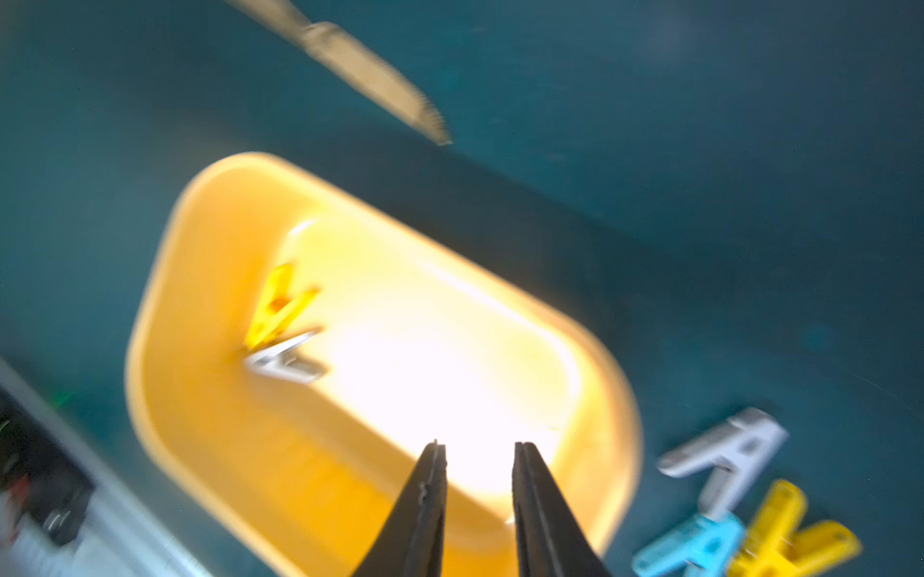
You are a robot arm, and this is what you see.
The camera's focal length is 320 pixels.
If the grey clothespin located at (274, 361) were dragged vertically to the bottom of the photo, would the bottom-left quarter contain it? Yes.
If the gripper visits the grey clothespin located at (274, 361) and then comes home, is the outward part of the trip rightward as seen from the wrist camera? No.
